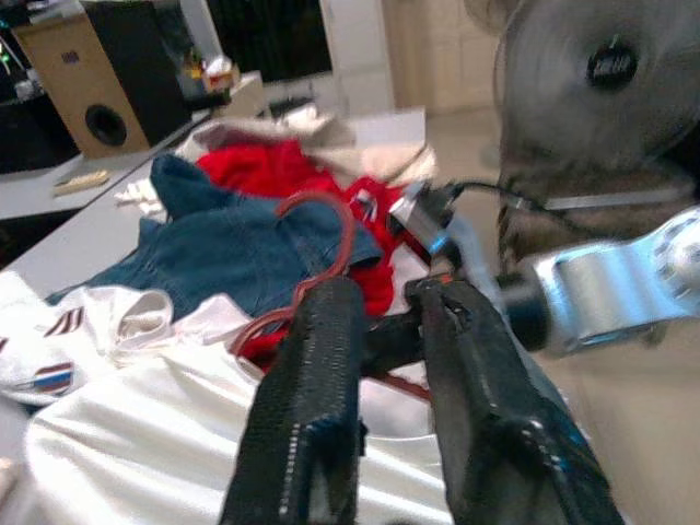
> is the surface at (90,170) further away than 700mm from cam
Yes
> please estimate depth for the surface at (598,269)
242mm
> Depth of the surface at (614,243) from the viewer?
249mm
